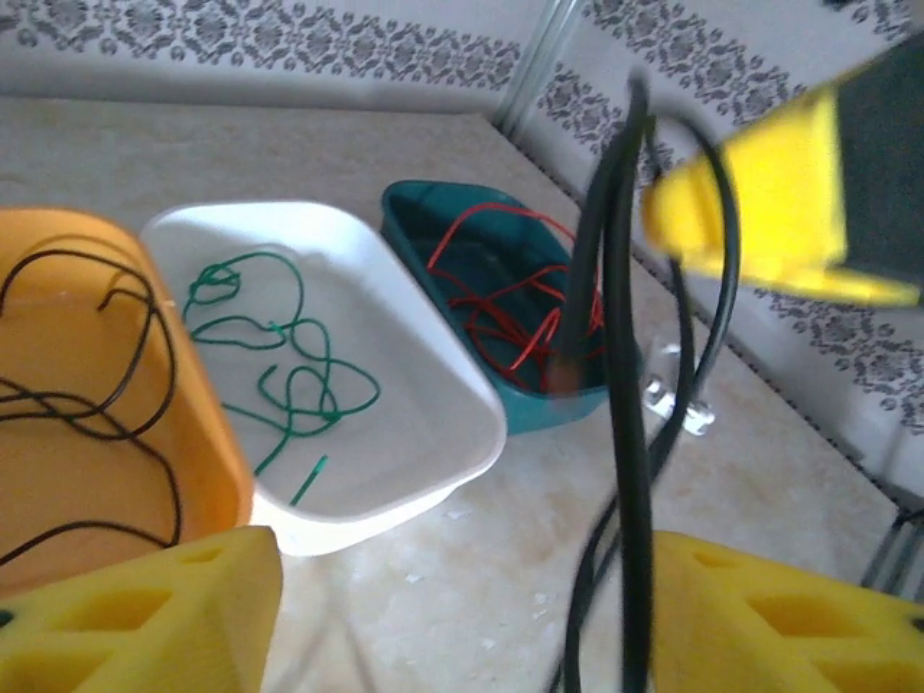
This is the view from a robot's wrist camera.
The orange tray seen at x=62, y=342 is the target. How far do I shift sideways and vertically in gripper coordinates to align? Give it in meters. Move 0.23 meters to the left and 0.07 meters down.
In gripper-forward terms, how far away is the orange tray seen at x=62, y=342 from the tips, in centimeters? About 23 centimeters.
